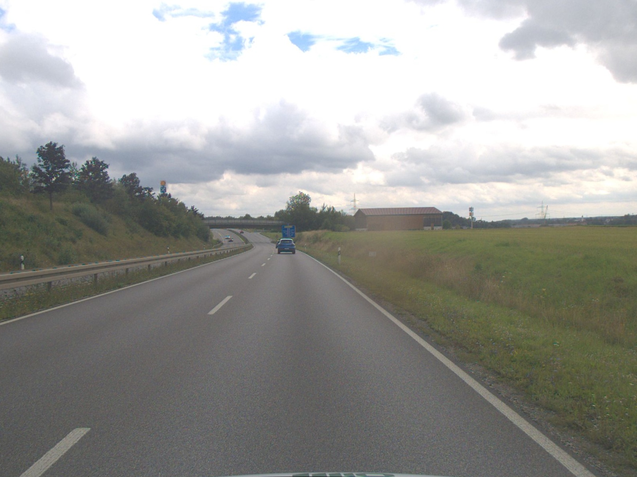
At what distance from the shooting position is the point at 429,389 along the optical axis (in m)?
6.56

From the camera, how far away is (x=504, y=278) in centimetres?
2079

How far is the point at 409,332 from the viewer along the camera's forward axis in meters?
10.5

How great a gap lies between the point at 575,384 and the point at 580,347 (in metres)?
3.75

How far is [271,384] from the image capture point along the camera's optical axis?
6690 mm

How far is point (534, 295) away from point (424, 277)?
416 inches

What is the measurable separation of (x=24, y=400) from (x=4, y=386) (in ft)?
2.80

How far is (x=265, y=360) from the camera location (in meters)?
8.09

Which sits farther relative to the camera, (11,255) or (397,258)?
(11,255)

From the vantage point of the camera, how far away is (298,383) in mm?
6812

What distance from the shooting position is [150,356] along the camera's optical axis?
822 cm

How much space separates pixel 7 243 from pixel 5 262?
18.2ft

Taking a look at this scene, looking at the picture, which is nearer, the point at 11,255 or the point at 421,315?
the point at 421,315

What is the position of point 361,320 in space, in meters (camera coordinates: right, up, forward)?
(0.81, -1.47, 12.18)

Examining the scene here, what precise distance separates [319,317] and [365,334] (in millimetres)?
2235

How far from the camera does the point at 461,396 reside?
20.5 ft

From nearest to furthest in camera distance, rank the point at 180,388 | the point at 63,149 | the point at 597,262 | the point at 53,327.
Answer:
the point at 180,388, the point at 53,327, the point at 597,262, the point at 63,149

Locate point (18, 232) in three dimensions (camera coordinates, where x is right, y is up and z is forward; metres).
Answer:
(-23.88, 0.46, 50.93)

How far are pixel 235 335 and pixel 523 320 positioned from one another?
22.0 feet

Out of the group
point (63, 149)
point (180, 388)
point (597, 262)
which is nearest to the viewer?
point (180, 388)

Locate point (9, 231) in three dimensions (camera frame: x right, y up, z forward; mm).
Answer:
(-24599, 492, 50845)

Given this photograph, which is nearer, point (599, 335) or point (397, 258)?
point (599, 335)

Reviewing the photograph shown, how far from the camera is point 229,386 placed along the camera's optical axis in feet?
21.8
